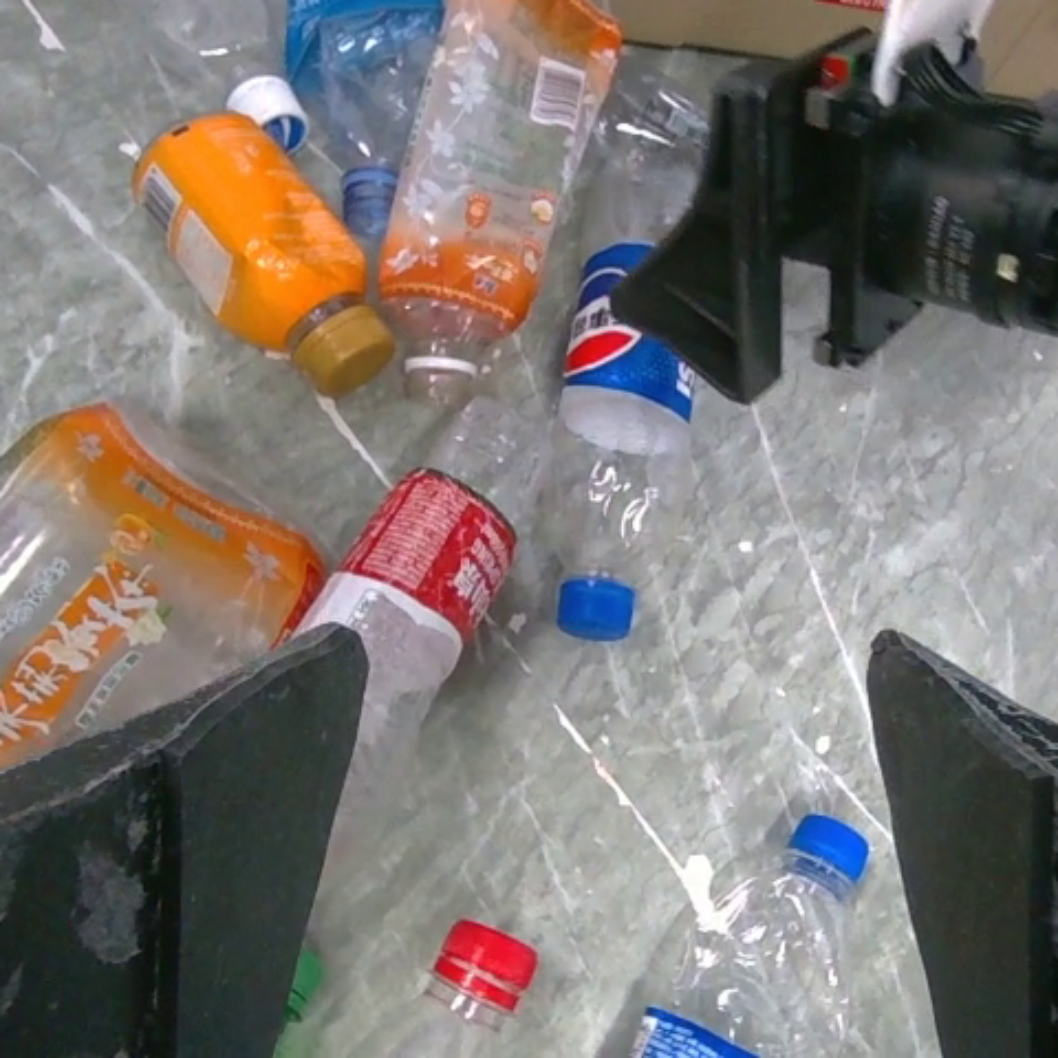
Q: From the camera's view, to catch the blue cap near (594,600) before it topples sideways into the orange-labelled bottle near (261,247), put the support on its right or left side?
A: left
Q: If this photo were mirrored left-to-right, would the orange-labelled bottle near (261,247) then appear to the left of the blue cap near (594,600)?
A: no
